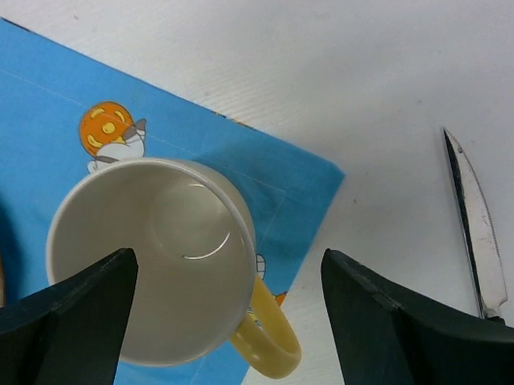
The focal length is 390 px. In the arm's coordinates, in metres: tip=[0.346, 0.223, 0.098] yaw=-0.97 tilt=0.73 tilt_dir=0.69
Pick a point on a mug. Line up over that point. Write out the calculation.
Mug: pixel (184, 220)
Where the gripper would land: (242, 219)
Offset right in the image: about -0.036 m
Offset up in the image: about 0.000 m
Image right, in the arm's axes = (cos(yaw), sin(yaw)) = (cos(-0.97), sin(-0.97)) = (0.565, -0.825)
Image up, in the arm's axes = (-sin(yaw), cos(yaw)) = (0.825, 0.565)
Move = offset right * image right + offset up * image up = -0.036 * (0.565, -0.825) + 0.000 * (0.825, 0.565) = (-0.020, 0.030) m
New position = tip + move = (0.346, 0.223) + (-0.020, 0.030) = (0.326, 0.253) m
Length of the move = sqrt((-0.020)^2 + 0.030^2) = 0.036 m
Lined up before the move (within 0.02 m)? 0.036 >= 0.02, so no
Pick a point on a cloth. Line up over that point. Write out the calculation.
Cloth: pixel (39, 114)
Where the gripper would land: (242, 219)
Offset right in the image: about -0.126 m
Offset up in the image: about 0.067 m
Image right, in the arm's axes = (cos(yaw), sin(yaw)) = (cos(-0.97), sin(-0.97)) = (0.565, -0.825)
Image up, in the arm's axes = (-sin(yaw), cos(yaw)) = (0.825, 0.565)
Move = offset right * image right + offset up * image up = -0.126 * (0.565, -0.825) + 0.067 * (0.825, 0.565) = (-0.016, 0.142) m
New position = tip + move = (0.346, 0.223) + (-0.016, 0.142) = (0.330, 0.365) m
Length of the move = sqrt((-0.016)^2 + 0.142^2) = 0.143 m
Lined up before the move (within 0.02 m)? 0.143 >= 0.02, so no
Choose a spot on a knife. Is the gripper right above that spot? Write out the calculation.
Knife: pixel (485, 260)
Where the gripper would land: (242, 219)
Offset right in the image: about 0.146 m
Offset up in the image: about -0.024 m
Image right, in the arm's axes = (cos(yaw), sin(yaw)) = (cos(-0.97), sin(-0.97)) = (0.565, -0.825)
Image up, in the arm's axes = (-sin(yaw), cos(yaw)) = (0.825, 0.565)
Move = offset right * image right + offset up * image up = 0.146 * (0.565, -0.825) + (-0.024) * (0.825, 0.565) = (0.063, -0.134) m
New position = tip + move = (0.346, 0.223) + (0.063, -0.134) = (0.409, 0.089) m
Length of the move = sqrt(0.063^2 + (-0.134)^2) = 0.148 m
Lined up (within 0.02 m)? 0.148 >= 0.02, so no
